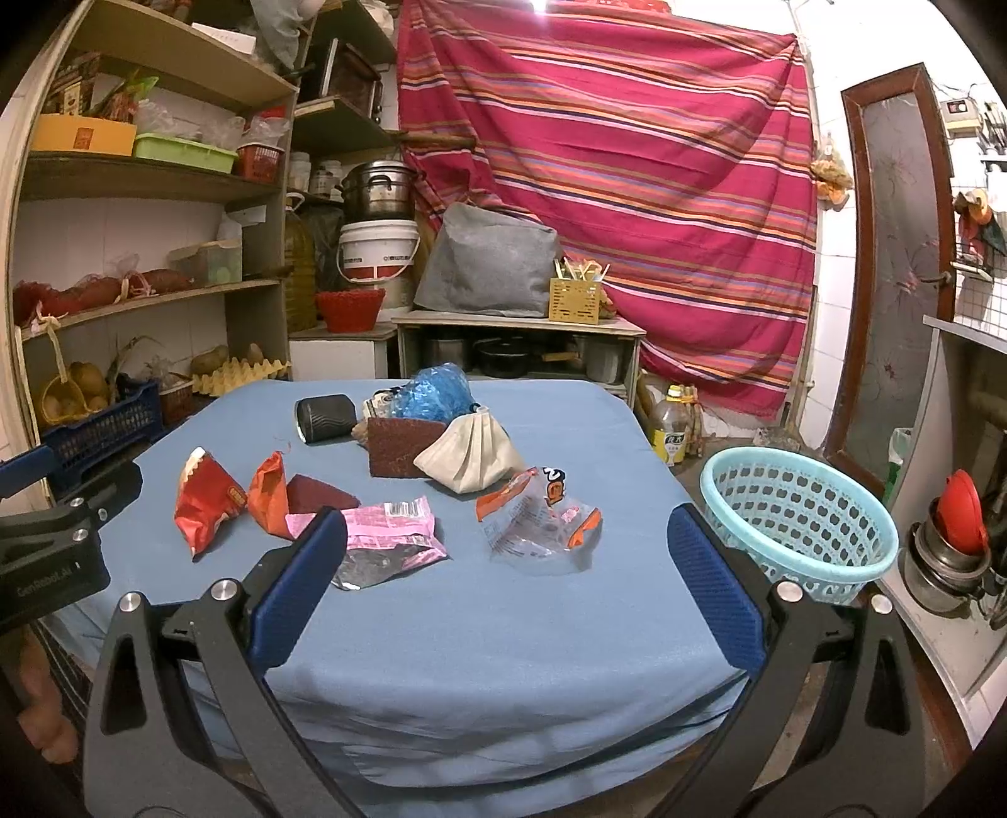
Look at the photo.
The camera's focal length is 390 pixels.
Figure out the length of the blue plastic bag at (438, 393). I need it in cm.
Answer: 9.0 cm.
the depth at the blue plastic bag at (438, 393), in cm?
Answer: 41.1 cm.
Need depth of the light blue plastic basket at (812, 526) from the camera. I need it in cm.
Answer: 37.0 cm.
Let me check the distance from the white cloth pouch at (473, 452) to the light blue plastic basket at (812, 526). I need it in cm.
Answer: 45.1 cm.
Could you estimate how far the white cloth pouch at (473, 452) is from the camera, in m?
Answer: 0.373 m.
